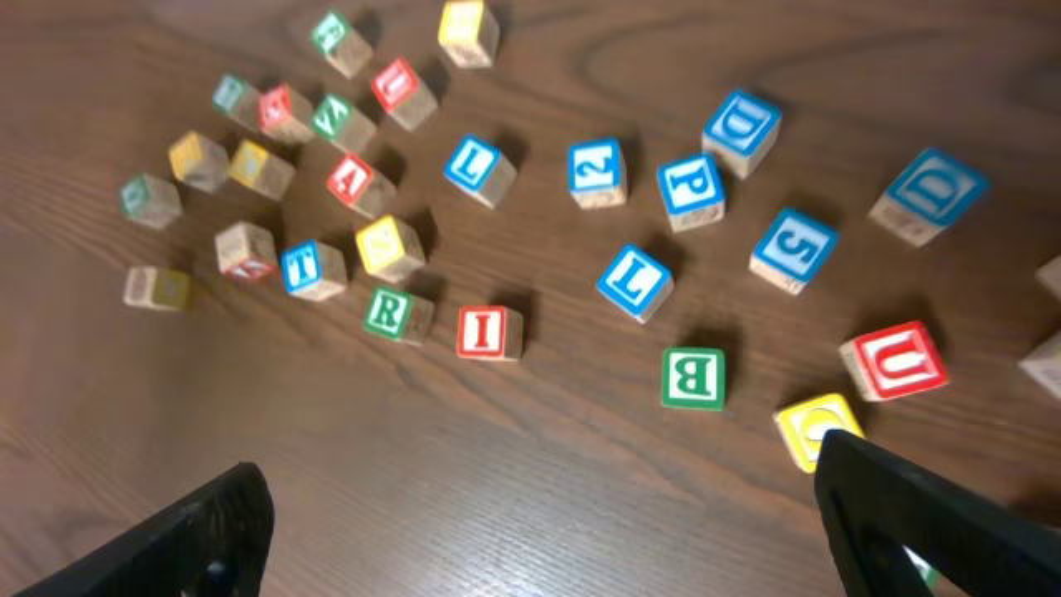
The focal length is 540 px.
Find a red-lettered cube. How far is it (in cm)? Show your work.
Location: (892, 362)
Edge pixels: (884, 330), (903, 396)
Size in the image = sqrt((903 - 884)^2 + (396 - 330)^2) = 69 px
Actual size: about 3.0 cm
Depth = focal length * actual size / size in the image = 540 * 3.0 / 69 = 23.5 cm
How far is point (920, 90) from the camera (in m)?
0.291
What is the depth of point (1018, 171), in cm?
26.9
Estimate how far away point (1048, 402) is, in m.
0.248
